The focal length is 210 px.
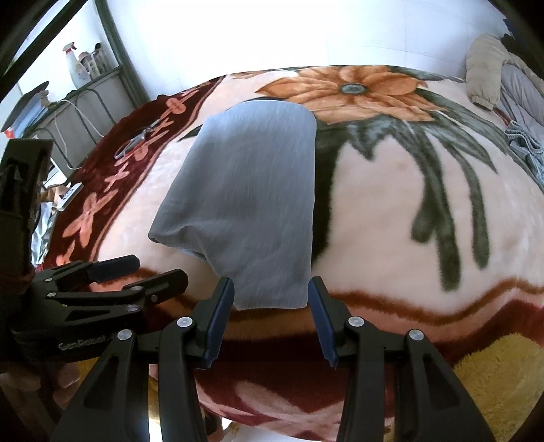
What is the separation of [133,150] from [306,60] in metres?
0.695

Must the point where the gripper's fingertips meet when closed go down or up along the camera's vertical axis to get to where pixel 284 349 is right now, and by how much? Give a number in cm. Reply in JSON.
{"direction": "down", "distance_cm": 6.3}

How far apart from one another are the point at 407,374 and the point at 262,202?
15.6cm

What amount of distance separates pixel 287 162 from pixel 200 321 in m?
0.148

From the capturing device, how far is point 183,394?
0.042 m

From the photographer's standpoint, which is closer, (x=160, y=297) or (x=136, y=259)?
(x=160, y=297)

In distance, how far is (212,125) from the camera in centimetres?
24.0

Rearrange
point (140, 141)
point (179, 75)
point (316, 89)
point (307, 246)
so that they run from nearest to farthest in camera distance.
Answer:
point (307, 246) → point (316, 89) → point (140, 141) → point (179, 75)

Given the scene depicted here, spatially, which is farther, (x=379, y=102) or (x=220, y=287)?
(x=379, y=102)

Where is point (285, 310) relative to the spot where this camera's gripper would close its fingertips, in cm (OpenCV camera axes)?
(1.0, 3.3, 3.8)

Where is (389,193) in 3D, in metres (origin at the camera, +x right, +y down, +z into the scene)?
(0.123, -0.037, 0.192)

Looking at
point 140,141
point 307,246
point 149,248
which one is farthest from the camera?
point 140,141

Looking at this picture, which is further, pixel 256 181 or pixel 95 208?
pixel 95 208

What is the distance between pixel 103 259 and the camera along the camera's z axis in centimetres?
23.7

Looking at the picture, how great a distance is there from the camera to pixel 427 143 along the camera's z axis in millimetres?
222

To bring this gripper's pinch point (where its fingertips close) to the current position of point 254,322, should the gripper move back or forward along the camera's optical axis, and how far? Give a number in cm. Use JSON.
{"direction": "forward", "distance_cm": 3.8}

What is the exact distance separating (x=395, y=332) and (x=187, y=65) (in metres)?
1.065

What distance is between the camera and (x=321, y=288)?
10.3 cm

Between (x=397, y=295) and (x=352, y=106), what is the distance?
0.370 metres

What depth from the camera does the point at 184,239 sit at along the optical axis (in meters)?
0.169

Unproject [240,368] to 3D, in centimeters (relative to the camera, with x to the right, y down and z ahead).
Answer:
(-2.8, 12.3, 15.3)

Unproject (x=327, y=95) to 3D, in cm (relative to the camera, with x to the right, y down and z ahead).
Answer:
(13.5, -32.3, 42.4)

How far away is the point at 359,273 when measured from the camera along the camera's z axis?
16.5 cm

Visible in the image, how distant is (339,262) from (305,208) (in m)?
0.057

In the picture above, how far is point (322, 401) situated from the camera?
0.128 metres

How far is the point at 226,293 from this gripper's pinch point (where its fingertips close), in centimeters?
3.6

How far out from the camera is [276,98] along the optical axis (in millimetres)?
459
